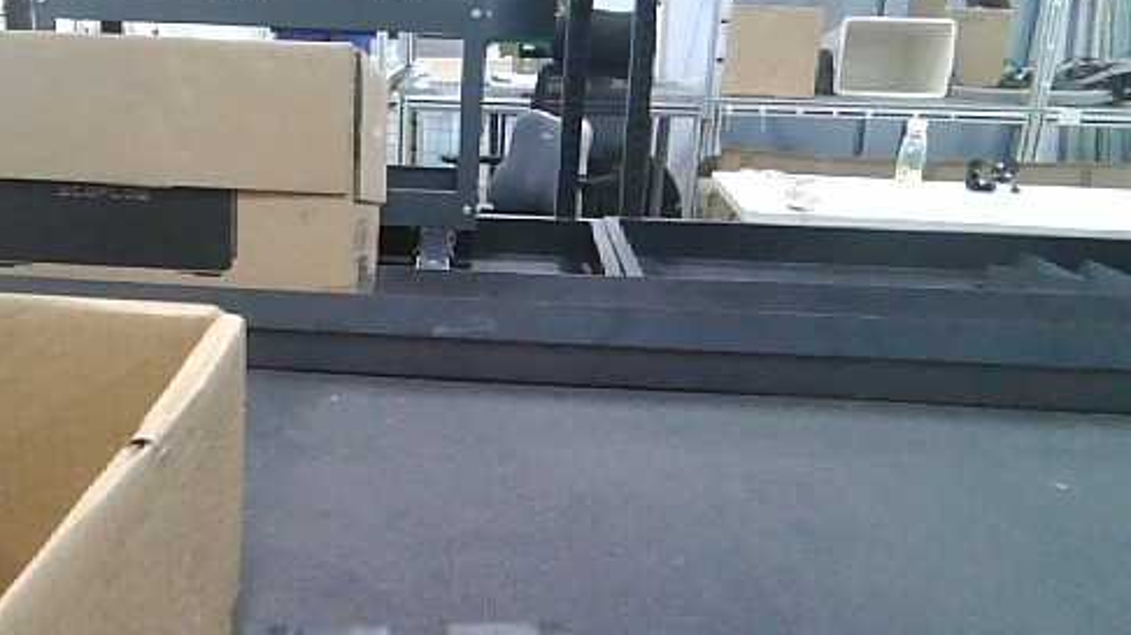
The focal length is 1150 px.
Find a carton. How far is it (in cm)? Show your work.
Pixel: (40, 152)
Edges: (105, 277), (116, 36)
Apparent span = sqrt((116 - 105)^2 + (277 - 36)^2) = 241 px
Actual span ≈ 22.0 cm
Distance from the camera = focal length * actual span / apparent span = 1150 * 22.0 / 241 = 105.0 cm
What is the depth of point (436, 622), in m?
0.65
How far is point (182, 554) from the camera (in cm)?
44.7
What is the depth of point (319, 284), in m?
1.06
